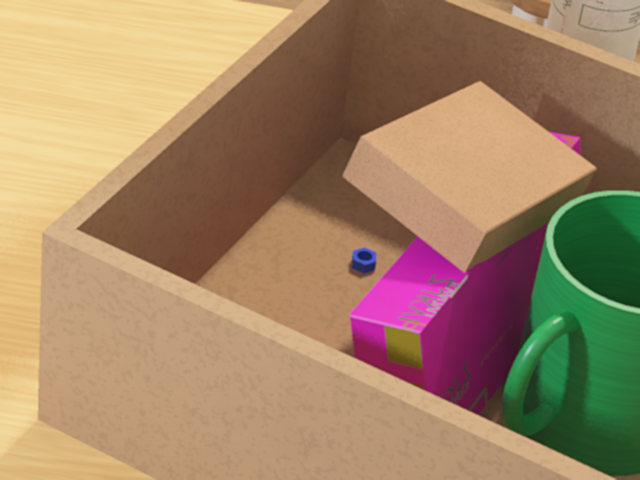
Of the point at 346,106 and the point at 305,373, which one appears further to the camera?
the point at 346,106

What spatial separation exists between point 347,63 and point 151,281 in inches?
11.55

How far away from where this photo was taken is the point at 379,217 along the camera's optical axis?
1.126 metres

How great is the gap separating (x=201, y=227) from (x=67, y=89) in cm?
19.3

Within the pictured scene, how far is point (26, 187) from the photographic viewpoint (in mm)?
1118

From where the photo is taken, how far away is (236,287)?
3.503 ft

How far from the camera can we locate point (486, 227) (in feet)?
3.096

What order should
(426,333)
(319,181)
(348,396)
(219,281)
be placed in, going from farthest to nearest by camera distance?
(319,181), (219,281), (426,333), (348,396)

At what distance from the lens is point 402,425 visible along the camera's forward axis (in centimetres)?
85.5

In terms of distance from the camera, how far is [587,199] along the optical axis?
38.69 inches

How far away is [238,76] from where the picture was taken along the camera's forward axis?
1.014m

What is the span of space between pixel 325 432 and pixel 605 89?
0.290 m

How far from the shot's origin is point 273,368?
0.876m

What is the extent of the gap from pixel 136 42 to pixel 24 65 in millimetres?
74

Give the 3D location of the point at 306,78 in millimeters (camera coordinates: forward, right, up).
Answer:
(1092, -7, 88)

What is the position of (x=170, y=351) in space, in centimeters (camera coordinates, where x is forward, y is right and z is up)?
(90.5, -6.7, -5.0)
